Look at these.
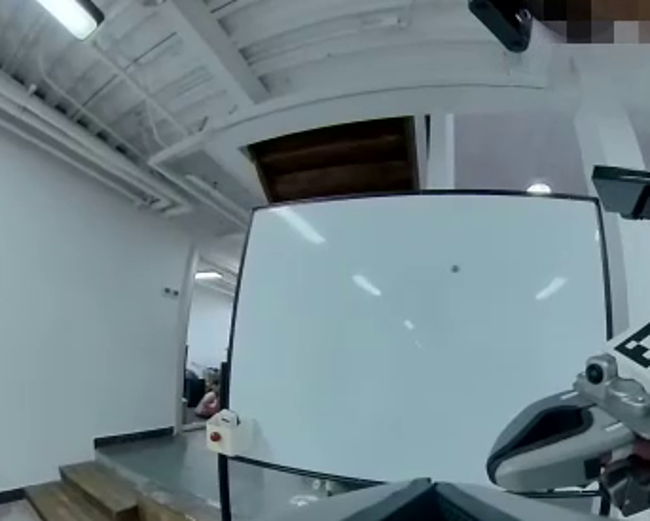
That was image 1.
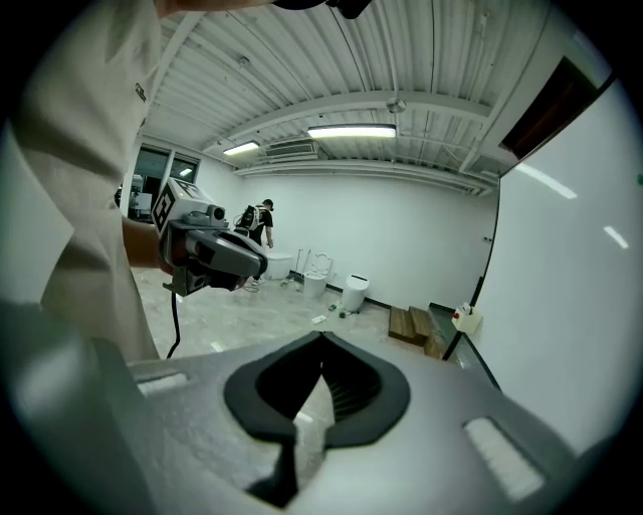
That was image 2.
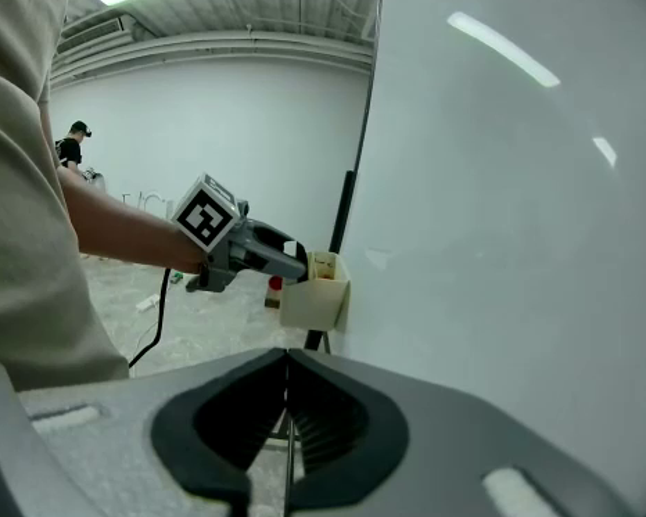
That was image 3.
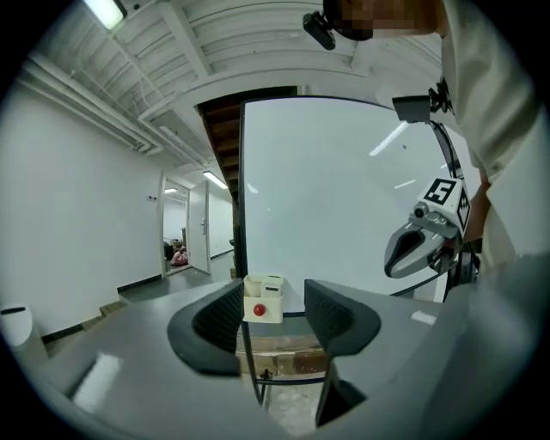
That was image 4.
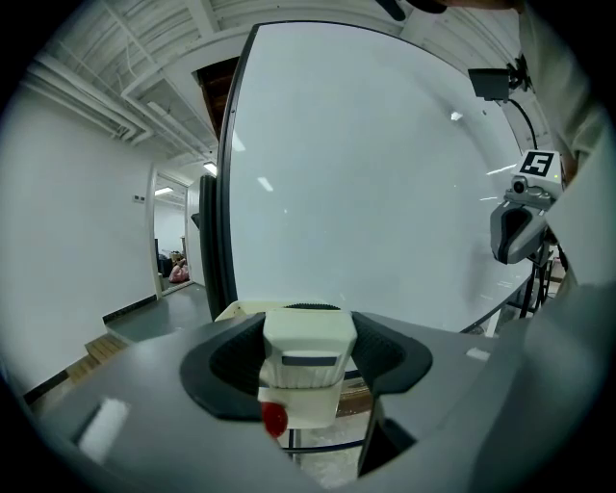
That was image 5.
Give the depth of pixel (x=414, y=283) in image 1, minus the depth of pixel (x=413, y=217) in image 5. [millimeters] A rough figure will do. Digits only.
601
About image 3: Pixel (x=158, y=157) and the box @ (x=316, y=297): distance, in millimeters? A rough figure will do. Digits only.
2917
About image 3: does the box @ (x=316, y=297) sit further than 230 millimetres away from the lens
yes
